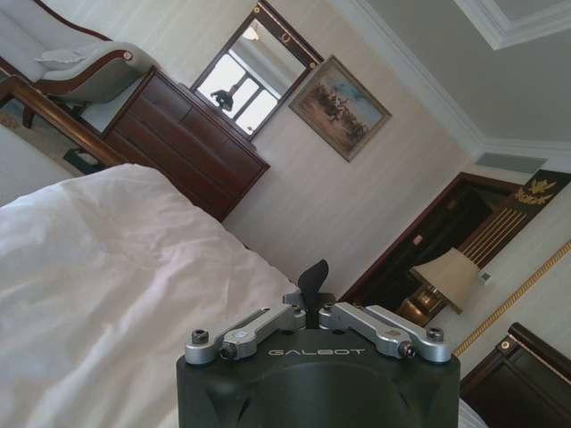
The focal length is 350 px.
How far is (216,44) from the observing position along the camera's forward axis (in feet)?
9.985

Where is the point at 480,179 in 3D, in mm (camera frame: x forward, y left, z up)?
(3250, -1787, 373)

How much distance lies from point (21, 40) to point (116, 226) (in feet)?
8.335

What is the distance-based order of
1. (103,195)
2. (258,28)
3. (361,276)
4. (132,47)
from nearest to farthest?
(103,195) < (132,47) < (258,28) < (361,276)

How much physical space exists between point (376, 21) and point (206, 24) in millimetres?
1496

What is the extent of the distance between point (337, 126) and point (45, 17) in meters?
2.548

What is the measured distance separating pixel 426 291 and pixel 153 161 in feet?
7.515

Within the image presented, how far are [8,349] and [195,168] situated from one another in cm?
252.3

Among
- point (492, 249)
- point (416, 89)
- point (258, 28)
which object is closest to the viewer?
point (492, 249)

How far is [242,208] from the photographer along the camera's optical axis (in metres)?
3.465

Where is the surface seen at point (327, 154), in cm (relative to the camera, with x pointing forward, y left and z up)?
(343.7, -39.1, 63.5)

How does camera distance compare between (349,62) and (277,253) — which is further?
(277,253)

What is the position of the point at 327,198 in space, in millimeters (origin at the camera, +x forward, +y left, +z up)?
(3552, -404, 215)

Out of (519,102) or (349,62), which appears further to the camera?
(349,62)

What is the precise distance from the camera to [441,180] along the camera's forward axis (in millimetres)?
3651

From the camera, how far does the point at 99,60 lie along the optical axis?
2.319 m

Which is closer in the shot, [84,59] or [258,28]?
[84,59]

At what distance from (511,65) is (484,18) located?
38.6cm

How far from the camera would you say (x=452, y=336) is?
243.6 centimetres

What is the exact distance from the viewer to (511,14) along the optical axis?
7.281 feet

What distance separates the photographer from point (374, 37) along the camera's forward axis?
125.90 inches

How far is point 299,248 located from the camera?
11.972 feet

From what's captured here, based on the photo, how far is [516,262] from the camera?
7.843 feet
